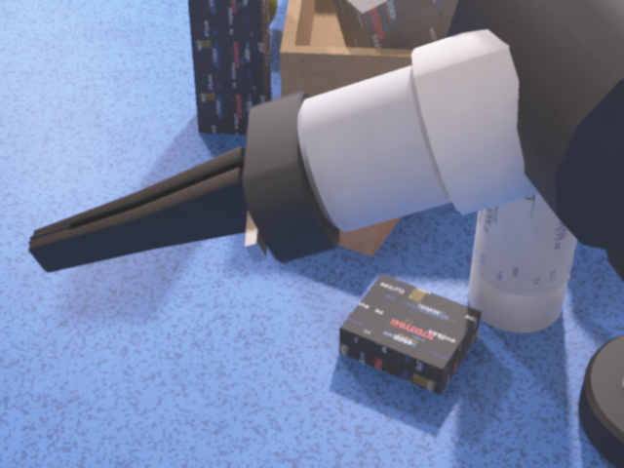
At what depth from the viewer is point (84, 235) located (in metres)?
0.494

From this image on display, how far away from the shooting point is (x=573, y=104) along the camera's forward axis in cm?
38.7

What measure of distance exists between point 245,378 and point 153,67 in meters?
0.452

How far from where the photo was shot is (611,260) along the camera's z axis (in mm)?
717

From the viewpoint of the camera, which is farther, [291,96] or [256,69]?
[256,69]

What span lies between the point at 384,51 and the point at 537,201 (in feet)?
0.794

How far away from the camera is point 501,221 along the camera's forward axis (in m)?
0.787

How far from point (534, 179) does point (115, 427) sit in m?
0.450

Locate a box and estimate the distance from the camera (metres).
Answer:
[409, 333], 0.807 metres

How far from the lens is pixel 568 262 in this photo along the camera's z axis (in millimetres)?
818

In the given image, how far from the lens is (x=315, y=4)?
1237mm

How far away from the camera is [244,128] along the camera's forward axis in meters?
1.043

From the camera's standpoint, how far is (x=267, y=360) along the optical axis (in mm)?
825

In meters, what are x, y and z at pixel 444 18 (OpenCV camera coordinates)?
(0.119, -0.195, 0.976)

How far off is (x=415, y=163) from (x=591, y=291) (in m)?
0.489

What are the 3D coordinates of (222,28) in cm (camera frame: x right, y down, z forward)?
(-8.0, -18.5, 97.4)

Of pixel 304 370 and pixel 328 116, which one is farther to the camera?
pixel 304 370

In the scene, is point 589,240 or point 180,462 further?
point 180,462
